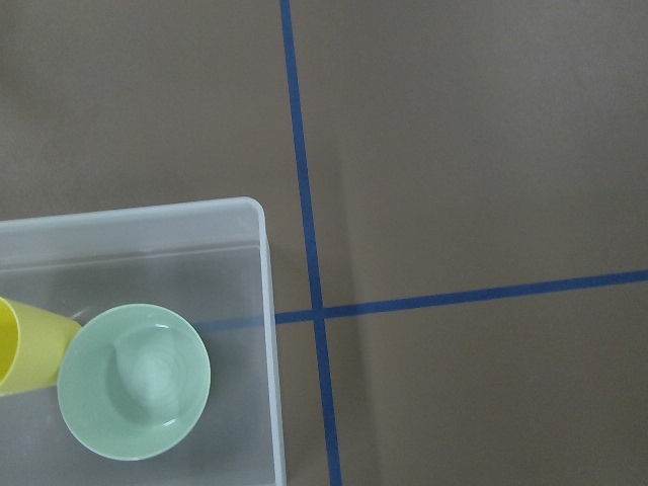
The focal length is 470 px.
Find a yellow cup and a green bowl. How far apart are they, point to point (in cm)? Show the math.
Yellow cup: pixel (36, 336), depth ≈ 32.8 cm
Green bowl: pixel (134, 374), depth ≈ 39.7 cm
Difference across the image ≈ 6.0 cm
Depth difference = 39.7 - 32.8 = 6.9 cm
Straight-line distance = √(difference across the image² + depth difference²) = √(6.0² + 6.9²) = 9.1 cm
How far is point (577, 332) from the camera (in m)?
0.403
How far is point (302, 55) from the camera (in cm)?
44.5
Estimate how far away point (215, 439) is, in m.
0.392
